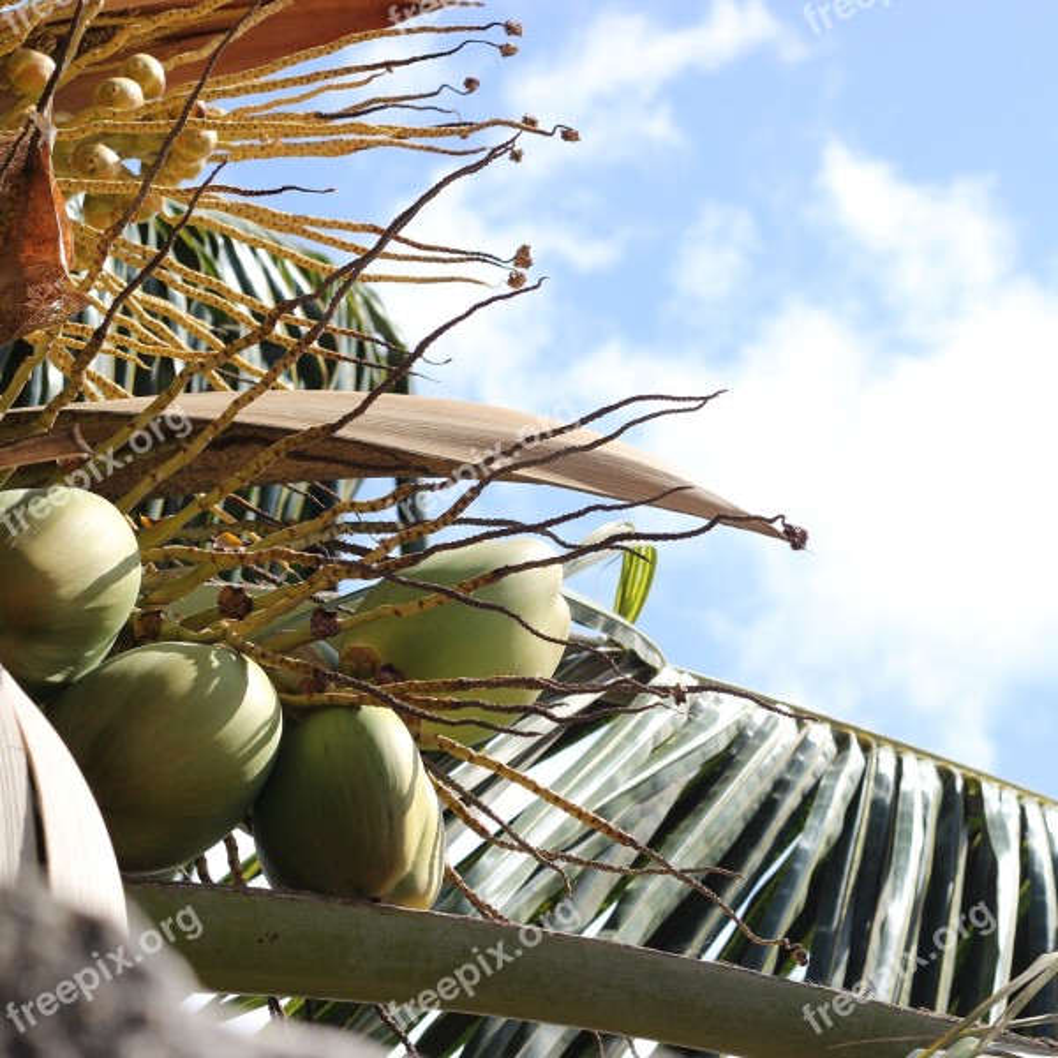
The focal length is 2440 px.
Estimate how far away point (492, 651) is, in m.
2.165
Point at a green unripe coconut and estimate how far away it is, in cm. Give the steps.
Position in the image: (171, 746)
Opposite edges: (133, 870), (203, 644)
Apparent span = sqrt((203 - 133)^2 + (870 - 644)^2) = 237 px
True span ≈ 19.0 cm
Distance from the camera = focal length * true span / apparent span = 2440 * 19.0 / 237 = 195.6 cm
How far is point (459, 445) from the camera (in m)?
2.148
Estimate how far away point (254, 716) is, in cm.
198.1
